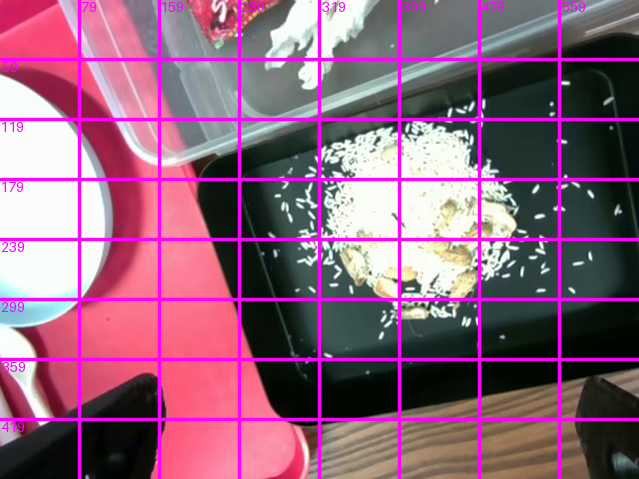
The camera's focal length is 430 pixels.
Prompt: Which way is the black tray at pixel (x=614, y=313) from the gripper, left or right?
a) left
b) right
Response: b

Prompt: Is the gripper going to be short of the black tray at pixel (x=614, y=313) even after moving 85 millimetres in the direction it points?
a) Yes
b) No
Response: a

